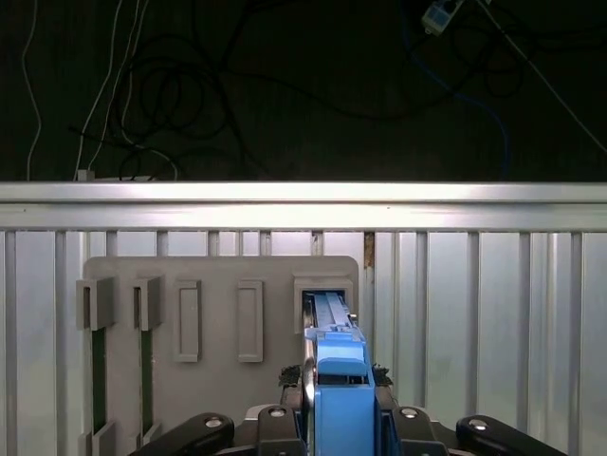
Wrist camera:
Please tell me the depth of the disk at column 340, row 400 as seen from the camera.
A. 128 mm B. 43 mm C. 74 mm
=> A. 128 mm
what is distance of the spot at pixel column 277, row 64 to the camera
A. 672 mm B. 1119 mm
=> B. 1119 mm
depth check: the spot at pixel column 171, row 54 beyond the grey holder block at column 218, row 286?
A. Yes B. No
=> A. Yes
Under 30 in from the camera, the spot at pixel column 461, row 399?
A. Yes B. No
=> A. Yes
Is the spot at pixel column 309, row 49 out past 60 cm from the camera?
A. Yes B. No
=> A. Yes
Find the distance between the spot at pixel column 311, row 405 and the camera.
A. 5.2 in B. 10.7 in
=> A. 5.2 in
